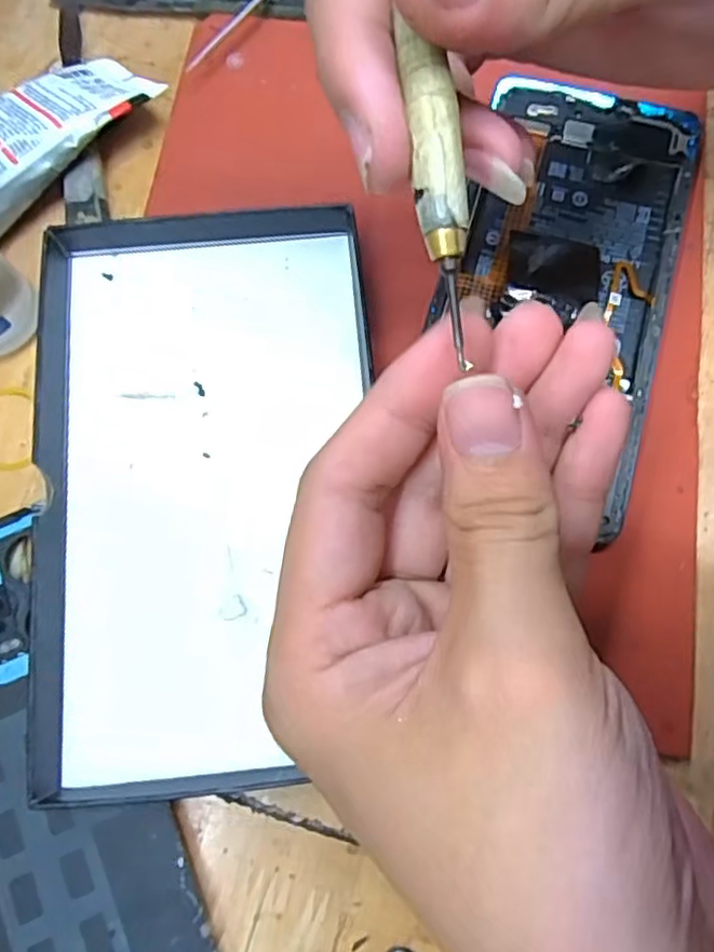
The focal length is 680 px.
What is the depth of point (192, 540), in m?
0.20
